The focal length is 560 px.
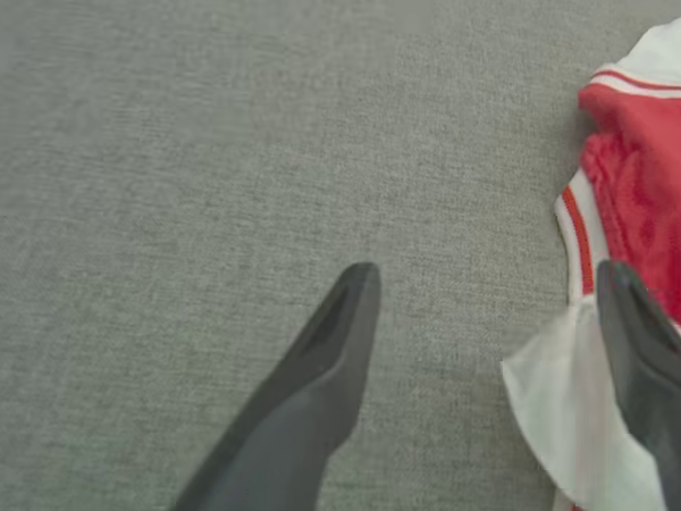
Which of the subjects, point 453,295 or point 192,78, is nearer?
point 453,295

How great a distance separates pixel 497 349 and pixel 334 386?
0.08m

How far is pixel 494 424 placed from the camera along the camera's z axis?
5.45 inches

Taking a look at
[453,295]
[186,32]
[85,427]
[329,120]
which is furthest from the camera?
[186,32]

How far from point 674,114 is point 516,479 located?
0.13m

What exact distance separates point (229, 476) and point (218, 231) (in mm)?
106

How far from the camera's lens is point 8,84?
0.640ft

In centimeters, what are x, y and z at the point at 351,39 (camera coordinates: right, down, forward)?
(0.5, -8.5, 22.0)

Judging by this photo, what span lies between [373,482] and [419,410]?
0.02 metres

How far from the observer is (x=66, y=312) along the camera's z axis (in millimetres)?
152

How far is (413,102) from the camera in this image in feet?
0.66

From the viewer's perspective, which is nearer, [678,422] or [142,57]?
[678,422]

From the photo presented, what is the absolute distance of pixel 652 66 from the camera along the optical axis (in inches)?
8.61

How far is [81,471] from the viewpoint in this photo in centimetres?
13.2

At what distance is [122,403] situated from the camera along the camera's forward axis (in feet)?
0.46

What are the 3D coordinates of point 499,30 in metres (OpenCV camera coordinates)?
(0.070, -0.101, 0.235)

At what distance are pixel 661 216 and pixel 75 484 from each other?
6.39 inches

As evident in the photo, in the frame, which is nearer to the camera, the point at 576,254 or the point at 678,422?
the point at 678,422

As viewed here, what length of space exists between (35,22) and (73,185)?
80 millimetres

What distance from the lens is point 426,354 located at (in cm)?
14.7

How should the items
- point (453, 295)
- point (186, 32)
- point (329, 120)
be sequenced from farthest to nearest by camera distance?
point (186, 32) → point (329, 120) → point (453, 295)

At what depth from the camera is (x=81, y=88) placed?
19.5 cm

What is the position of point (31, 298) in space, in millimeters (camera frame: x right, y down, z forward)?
(-74, 10, 154)
